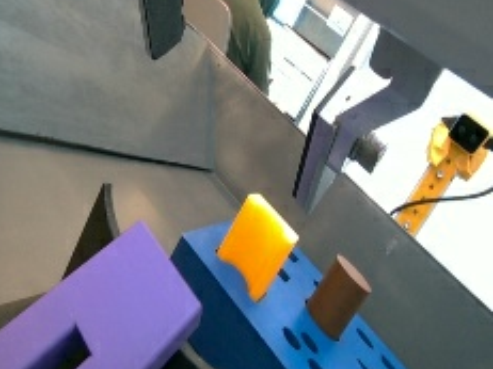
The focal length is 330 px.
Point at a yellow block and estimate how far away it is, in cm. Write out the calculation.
Location: (259, 242)
Edges: (229, 230), (281, 263)
Size in pixels = √((281 - 229)² + (263 - 230)²) = 62 px
Real size ≈ 5.1 cm
Distance = focal length · real size / size in pixels = 330 · 5.1 / 62 = 27.1 cm
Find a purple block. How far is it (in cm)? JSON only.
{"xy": [129, 306], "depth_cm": 16.1}
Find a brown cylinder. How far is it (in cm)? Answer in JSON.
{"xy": [344, 289], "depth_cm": 31.8}
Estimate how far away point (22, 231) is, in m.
0.248
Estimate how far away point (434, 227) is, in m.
2.177
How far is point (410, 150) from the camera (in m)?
2.272
